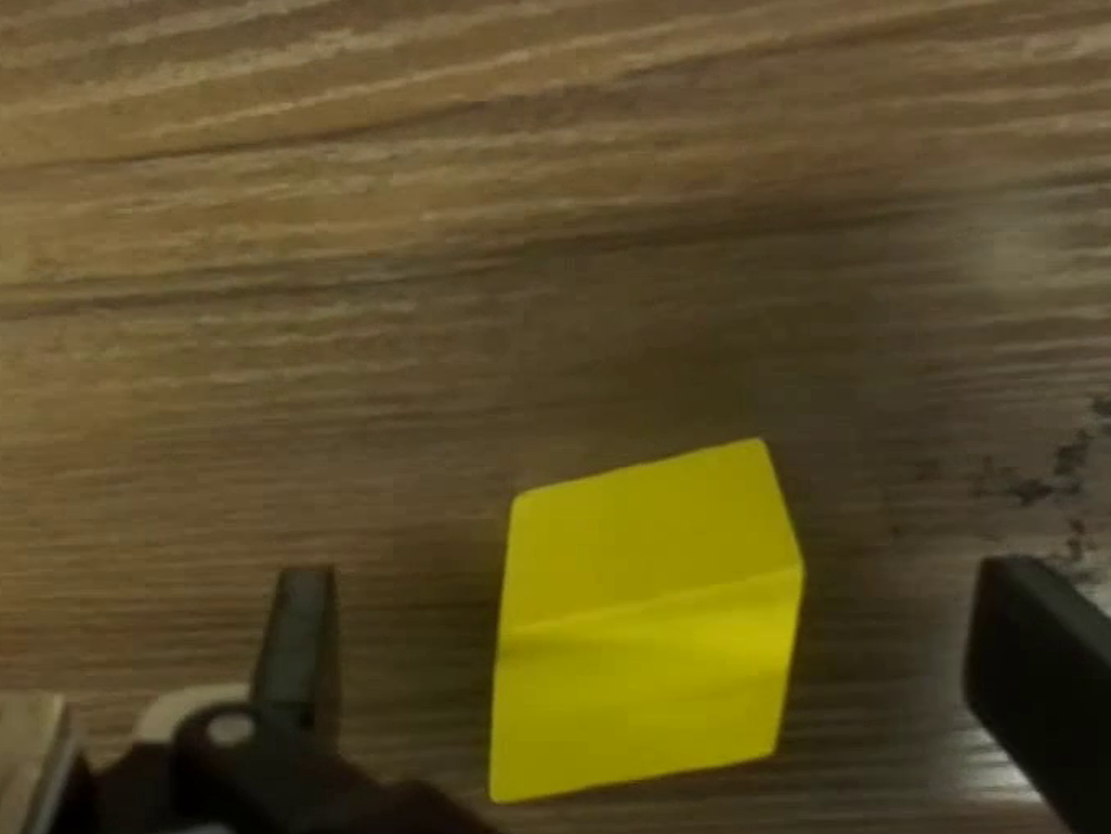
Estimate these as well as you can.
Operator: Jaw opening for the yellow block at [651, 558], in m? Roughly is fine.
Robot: Maybe 0.05 m.
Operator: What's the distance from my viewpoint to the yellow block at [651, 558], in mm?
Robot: I'd estimate 190 mm.
